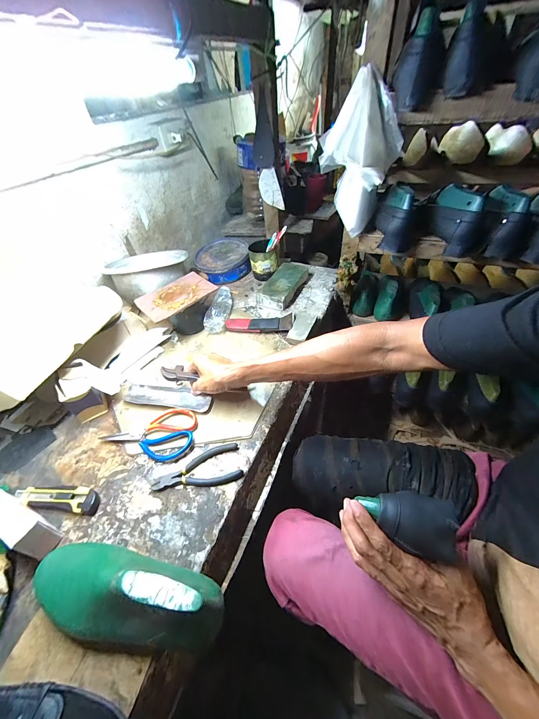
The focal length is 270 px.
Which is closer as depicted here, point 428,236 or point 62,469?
point 62,469

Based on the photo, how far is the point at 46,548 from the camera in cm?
40.0

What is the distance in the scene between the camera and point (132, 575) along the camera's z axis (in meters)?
0.299

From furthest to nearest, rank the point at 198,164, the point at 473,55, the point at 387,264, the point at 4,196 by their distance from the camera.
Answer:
the point at 387,264 → the point at 198,164 → the point at 4,196 → the point at 473,55

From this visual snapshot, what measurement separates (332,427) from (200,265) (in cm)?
80.5

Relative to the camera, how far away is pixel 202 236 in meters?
1.124

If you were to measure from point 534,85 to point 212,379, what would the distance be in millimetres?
678

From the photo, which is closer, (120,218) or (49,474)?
(49,474)

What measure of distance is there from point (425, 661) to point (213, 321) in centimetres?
68.2

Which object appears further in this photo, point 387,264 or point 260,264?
point 387,264

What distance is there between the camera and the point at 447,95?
1.465 ft

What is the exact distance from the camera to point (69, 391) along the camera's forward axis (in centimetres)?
52.0

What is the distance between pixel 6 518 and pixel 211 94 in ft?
4.620

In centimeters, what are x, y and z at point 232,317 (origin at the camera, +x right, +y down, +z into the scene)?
(-10.3, -11.7, 75.1)

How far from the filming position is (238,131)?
114.9cm

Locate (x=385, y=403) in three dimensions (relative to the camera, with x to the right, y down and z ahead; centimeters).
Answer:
(47.3, 17.8, 109.5)

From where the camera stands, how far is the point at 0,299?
60.7cm

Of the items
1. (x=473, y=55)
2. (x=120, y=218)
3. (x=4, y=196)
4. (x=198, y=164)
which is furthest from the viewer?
(x=198, y=164)

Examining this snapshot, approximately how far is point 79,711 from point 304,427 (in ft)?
3.006

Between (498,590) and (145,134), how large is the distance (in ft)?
4.001

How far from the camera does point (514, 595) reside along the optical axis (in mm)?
297

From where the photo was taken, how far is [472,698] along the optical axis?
11.98 inches

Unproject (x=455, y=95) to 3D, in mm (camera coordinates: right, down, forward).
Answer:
(309, -438, 446)
